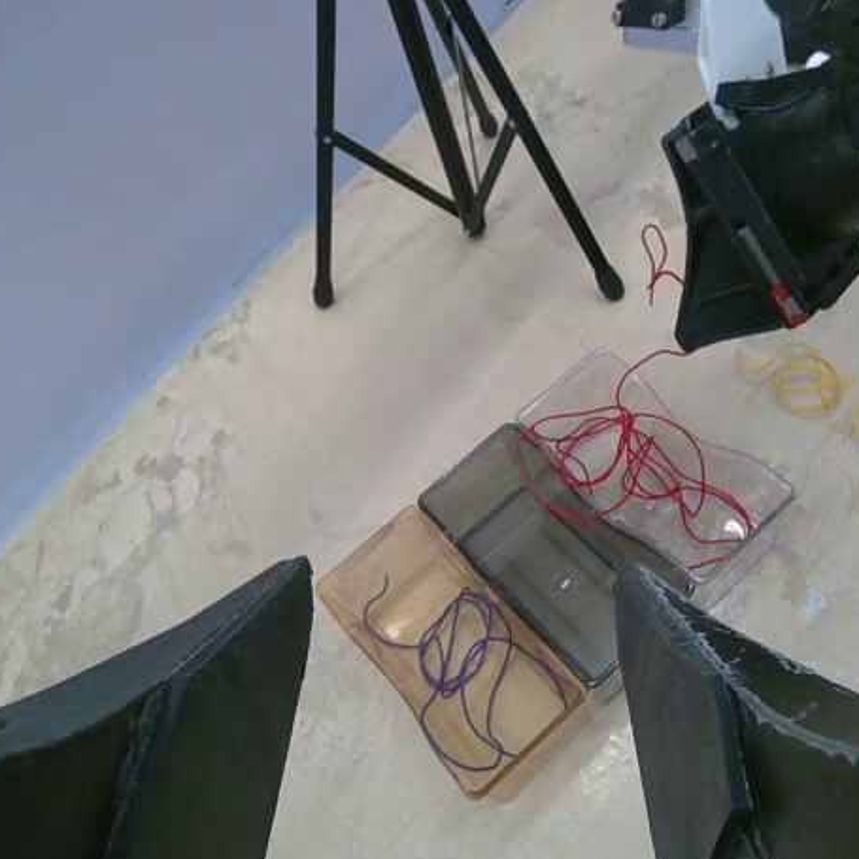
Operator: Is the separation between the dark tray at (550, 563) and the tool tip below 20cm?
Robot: No.
